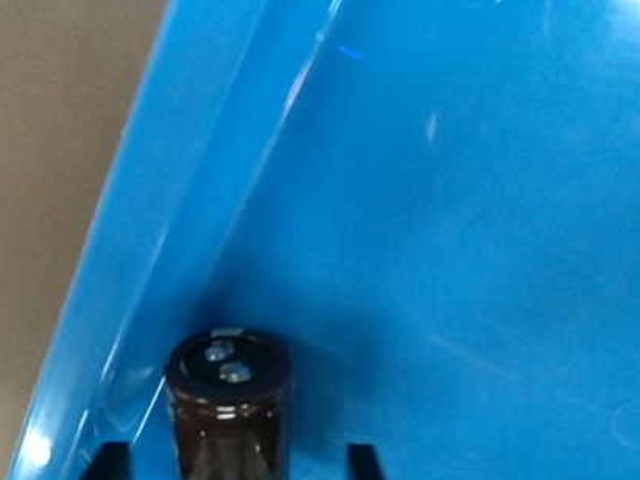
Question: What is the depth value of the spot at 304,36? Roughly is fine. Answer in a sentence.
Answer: Along the camera's viewing axis, the spot at 304,36 is 5 in out.

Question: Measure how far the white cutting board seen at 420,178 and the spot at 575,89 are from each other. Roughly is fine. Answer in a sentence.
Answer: The camera can't see the white cutting board from here.

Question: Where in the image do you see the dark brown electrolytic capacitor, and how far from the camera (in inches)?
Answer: 231,469, 5 in

